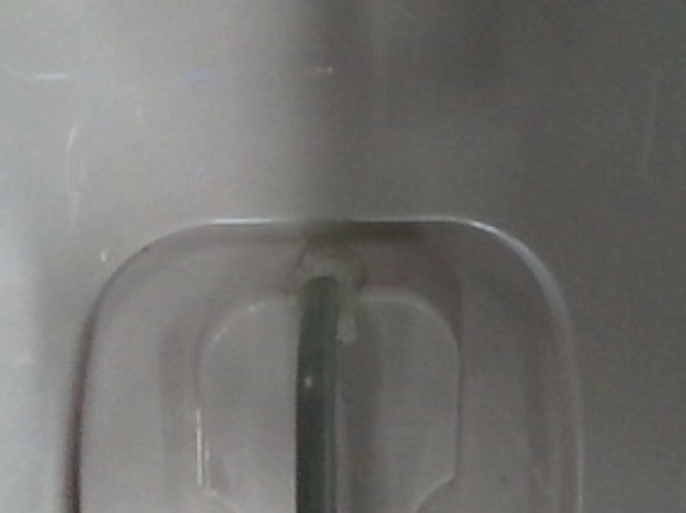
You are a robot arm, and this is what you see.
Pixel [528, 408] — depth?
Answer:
27.4 cm
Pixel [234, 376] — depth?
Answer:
23.7 cm
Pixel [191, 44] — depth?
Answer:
23.9 cm
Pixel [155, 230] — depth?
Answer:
24.6 cm
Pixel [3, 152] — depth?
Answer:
23.6 cm
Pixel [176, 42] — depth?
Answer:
23.9 cm
